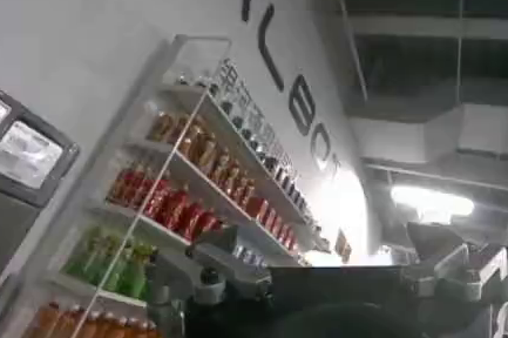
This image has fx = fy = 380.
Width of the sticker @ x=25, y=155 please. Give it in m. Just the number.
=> 0.083
